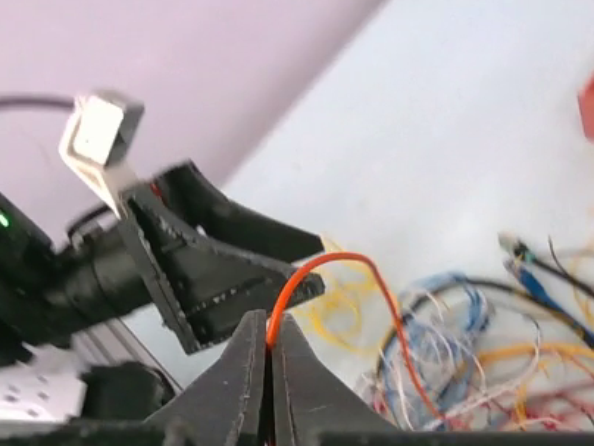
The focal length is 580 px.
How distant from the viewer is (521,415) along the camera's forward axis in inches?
18.88

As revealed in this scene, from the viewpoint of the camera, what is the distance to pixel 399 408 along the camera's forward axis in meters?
0.534

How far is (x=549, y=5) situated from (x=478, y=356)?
0.498 meters

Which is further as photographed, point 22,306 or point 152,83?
point 152,83

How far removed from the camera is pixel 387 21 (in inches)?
36.42

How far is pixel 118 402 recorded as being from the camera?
0.536 m

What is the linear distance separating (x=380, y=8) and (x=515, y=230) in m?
0.516

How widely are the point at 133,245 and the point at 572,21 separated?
2.148ft

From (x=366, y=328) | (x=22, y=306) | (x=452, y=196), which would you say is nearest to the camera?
(x=22, y=306)

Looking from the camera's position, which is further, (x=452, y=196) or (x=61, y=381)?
(x=452, y=196)

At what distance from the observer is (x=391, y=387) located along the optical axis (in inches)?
21.70

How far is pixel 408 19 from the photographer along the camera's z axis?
902mm

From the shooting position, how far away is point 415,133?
747 mm

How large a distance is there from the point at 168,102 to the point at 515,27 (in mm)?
480

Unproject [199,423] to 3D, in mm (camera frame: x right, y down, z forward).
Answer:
(-13, 27, 76)

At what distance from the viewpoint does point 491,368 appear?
1.700ft

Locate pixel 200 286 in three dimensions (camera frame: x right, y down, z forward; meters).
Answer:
(-0.055, 0.036, 0.323)

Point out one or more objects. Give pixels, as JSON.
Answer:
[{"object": "thin orange-red wire", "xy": [337, 256]}]
